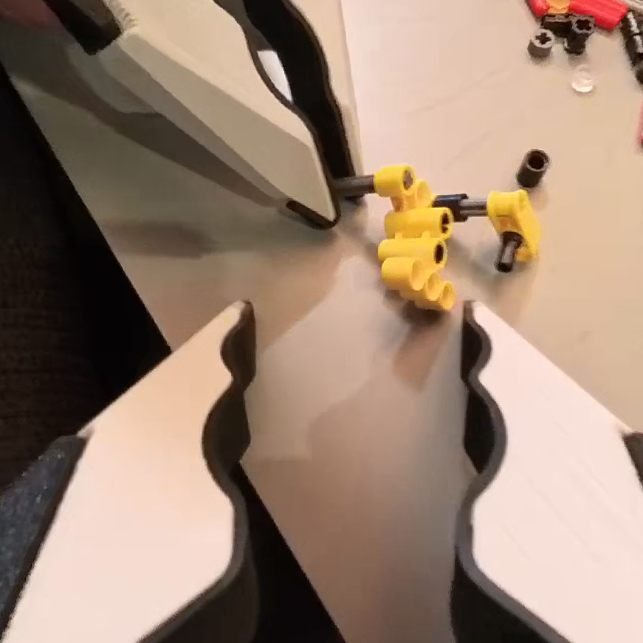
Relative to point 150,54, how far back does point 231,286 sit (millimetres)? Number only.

39

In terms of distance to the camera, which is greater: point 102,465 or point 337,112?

point 337,112

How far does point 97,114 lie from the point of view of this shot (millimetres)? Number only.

184

